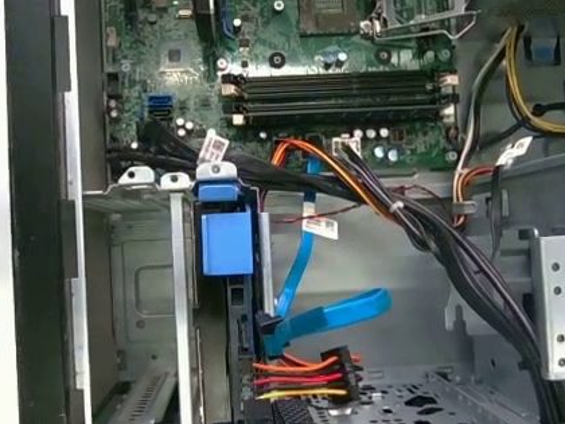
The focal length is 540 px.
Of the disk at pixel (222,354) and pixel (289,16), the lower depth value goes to the disk at pixel (222,354).
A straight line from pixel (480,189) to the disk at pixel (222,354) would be 208 mm long.
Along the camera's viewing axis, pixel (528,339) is 264 mm out.
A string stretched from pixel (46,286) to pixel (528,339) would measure 222 mm.
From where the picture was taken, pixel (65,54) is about 211 mm away.
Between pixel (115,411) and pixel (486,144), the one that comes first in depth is pixel (115,411).
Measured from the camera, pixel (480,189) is 350 mm away.
